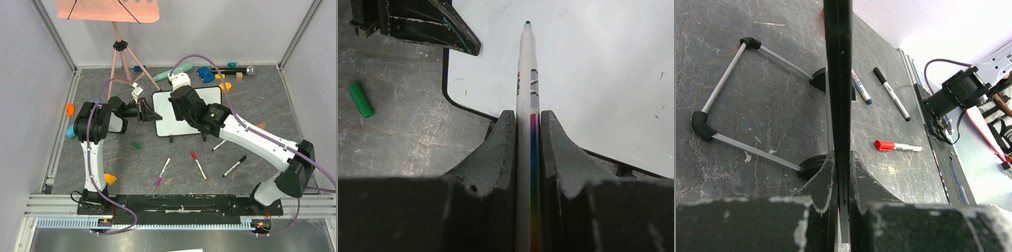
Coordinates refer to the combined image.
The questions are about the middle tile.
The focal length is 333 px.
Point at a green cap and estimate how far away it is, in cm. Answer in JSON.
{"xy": [360, 99], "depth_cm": 37.2}
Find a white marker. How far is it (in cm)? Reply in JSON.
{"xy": [527, 74], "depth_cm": 15.0}
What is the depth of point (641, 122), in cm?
31.1
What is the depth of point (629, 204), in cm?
3.3
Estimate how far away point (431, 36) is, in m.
0.296
